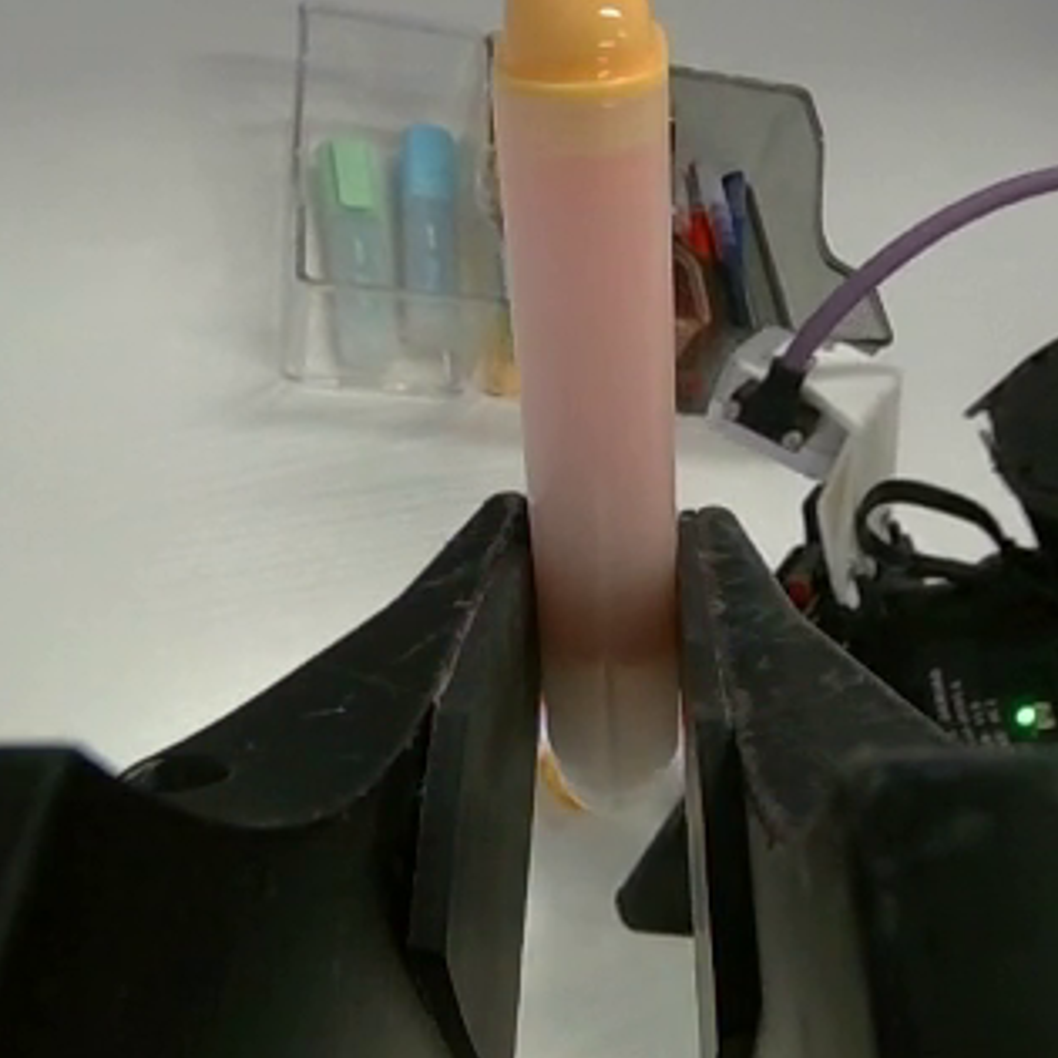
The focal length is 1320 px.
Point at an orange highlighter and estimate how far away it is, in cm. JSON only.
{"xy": [582, 62], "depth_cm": 9.7}
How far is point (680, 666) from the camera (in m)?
0.10
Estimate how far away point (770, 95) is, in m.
0.63
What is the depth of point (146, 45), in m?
0.59
